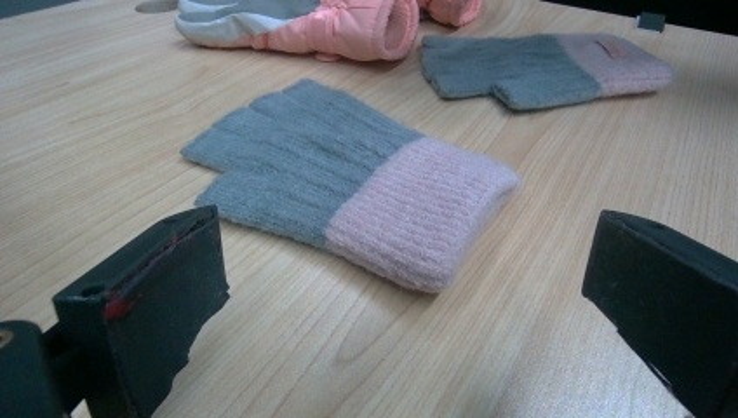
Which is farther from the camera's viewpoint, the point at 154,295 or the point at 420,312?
the point at 420,312

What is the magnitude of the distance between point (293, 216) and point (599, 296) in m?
0.114

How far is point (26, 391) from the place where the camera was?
47mm

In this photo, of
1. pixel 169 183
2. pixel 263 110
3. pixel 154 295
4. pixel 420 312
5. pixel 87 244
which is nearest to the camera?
pixel 154 295

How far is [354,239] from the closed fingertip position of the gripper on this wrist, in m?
0.039

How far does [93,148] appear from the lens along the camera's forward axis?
21.0cm

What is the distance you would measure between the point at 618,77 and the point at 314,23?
20.9cm

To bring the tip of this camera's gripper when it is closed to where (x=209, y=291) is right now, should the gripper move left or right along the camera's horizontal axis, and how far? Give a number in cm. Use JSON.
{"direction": "left", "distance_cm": 4.5}

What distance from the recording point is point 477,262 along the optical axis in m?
0.154

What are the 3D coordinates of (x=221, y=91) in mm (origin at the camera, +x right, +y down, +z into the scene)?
(-101, -81, 258)

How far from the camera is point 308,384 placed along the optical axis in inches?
4.69

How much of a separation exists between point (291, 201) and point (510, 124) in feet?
0.470

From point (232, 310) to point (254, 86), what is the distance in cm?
17.8

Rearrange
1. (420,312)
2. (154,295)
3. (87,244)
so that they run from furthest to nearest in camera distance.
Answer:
1. (87,244)
2. (420,312)
3. (154,295)

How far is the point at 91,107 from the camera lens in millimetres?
243

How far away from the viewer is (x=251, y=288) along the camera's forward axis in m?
0.145

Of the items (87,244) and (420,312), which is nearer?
(420,312)

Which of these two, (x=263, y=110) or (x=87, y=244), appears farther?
(x=263, y=110)

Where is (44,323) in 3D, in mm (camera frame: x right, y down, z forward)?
(-113, 39, 130)

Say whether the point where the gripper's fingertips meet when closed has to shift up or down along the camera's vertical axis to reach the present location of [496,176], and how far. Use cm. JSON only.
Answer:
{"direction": "up", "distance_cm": 2.1}

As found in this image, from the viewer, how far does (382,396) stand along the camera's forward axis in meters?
0.117

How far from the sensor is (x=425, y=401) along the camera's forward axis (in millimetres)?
116

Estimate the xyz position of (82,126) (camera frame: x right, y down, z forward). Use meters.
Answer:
(-0.173, -0.050, 0.227)

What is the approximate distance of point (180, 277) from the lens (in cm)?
7.3

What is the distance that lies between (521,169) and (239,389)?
0.164 metres

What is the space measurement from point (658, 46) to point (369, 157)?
0.303m

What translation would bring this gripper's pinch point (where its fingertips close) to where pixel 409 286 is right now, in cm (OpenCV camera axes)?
(0.5, 2.1, 2.6)
